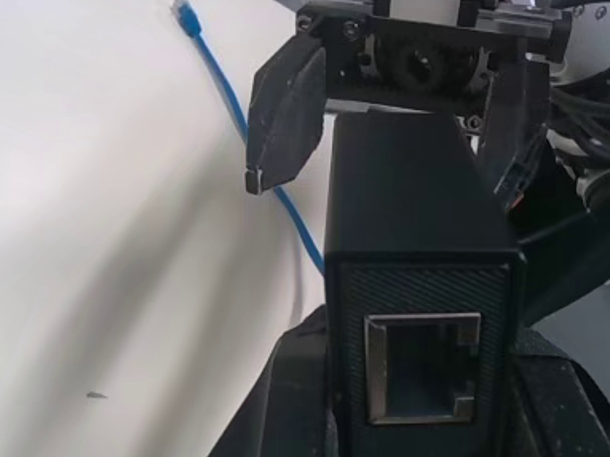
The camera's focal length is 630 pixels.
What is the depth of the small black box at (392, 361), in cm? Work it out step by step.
True size ~ 2.0 cm
Edge pixels: (329, 361), (503, 361)
Apparent size = 503 - 329 = 174 px
Depth = focal length * true size / apparent size = 630 * 2.0 / 174 = 7.2 cm
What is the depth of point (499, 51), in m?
0.175
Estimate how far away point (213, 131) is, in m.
0.373
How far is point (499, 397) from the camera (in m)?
0.073
